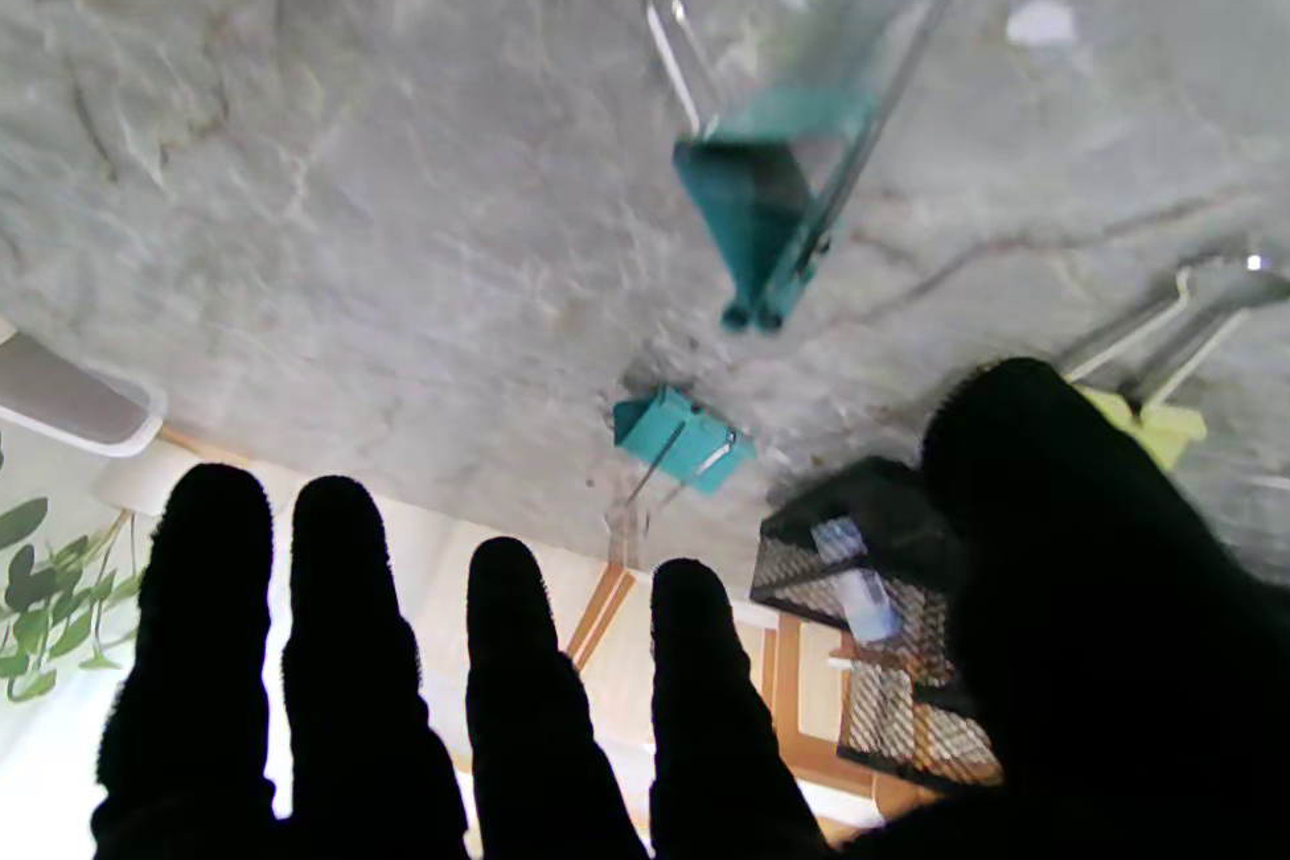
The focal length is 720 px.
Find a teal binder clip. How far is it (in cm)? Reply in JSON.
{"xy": [670, 432], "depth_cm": 25.6}
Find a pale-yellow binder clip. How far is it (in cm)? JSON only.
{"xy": [1170, 426], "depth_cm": 17.3}
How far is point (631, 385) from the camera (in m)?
0.258
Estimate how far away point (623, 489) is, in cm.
38.2
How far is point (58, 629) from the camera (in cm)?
53.7
